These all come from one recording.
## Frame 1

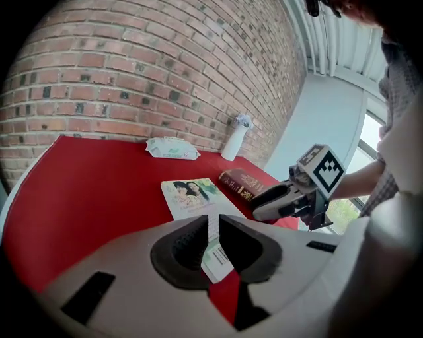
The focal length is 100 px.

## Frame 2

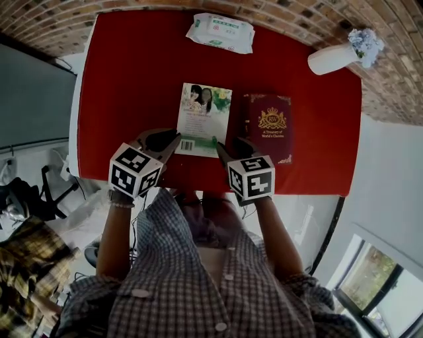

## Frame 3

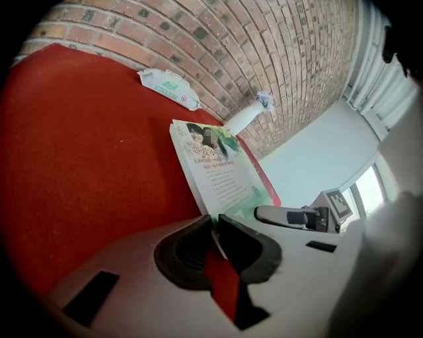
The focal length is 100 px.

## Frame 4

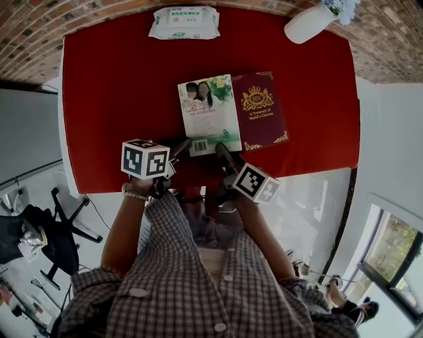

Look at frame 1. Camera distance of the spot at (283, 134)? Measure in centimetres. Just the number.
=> 140.5
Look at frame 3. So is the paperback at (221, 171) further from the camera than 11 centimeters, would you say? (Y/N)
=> Y.
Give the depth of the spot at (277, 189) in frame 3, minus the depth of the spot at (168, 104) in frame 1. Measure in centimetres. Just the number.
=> 105.9
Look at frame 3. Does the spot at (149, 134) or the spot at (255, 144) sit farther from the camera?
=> spot at (255, 144)
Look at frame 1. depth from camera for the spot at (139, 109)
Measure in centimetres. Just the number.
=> 30.0
